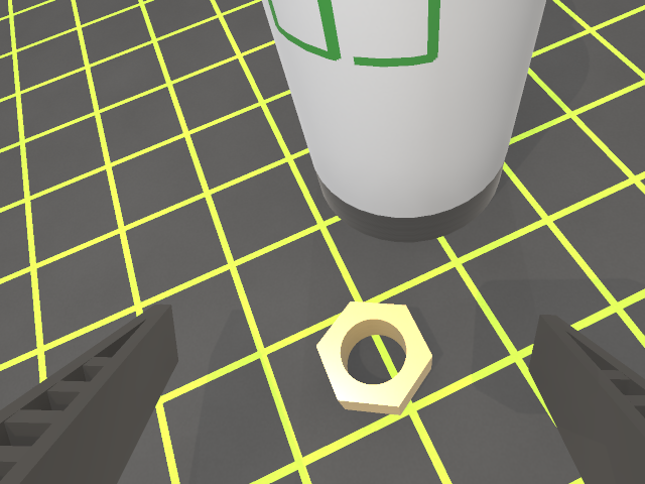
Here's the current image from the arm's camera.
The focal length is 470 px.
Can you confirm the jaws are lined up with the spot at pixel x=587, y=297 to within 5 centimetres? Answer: no
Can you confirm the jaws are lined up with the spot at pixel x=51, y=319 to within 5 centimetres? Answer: no
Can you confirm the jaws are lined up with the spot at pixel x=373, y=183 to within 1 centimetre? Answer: no
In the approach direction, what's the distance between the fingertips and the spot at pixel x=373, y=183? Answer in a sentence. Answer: Only counting the approach direction, the spot at pixel x=373, y=183 is forward of the fingertip plane by 2.0 centimetres.
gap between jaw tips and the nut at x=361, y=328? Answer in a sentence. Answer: The separation between the fingertips and the nut at x=361, y=328 measures 1.0 centimetres.
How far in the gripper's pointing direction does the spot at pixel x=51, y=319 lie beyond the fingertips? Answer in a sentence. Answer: The gripper's remaining advance to be level with the spot at pixel x=51, y=319 is 3.1 centimetres.
